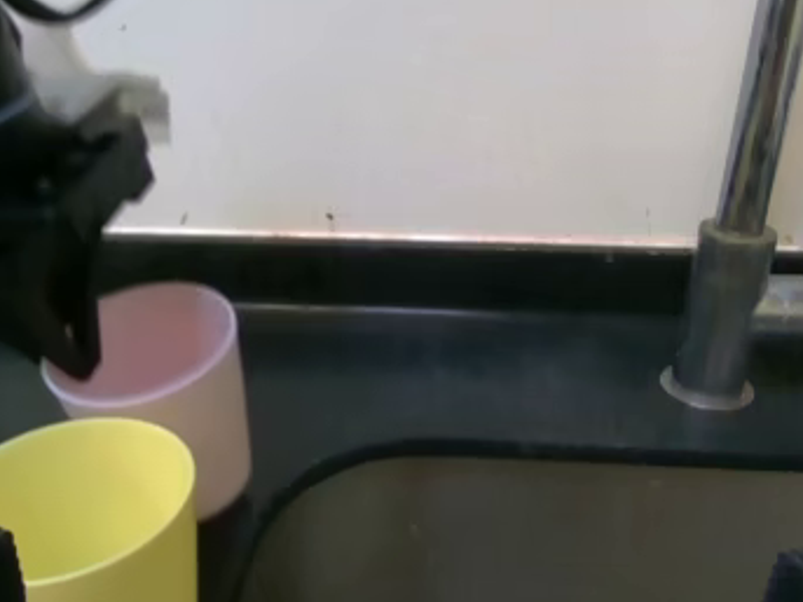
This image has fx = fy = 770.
Operator: If I crop a thin strip at a time from the right side, which of the tap or the pink cup stays in the picture longer? Format: JSON
Robot: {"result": "the pink cup"}
Operator: To move the tap onto the spot of the pink cup by the shortest path, which way does it go in the image, right or left? Format: JSON
Robot: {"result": "left"}
Operator: If a waterline drawn on the image rose steadily from its bottom edge, which of the tap or the pink cup would it reach first? Format: JSON
Robot: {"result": "the pink cup"}
Operator: After a quarter turn clockwise of the image, which of the pink cup or the tap lies closer to the left edge? Format: JSON
Robot: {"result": "the pink cup"}
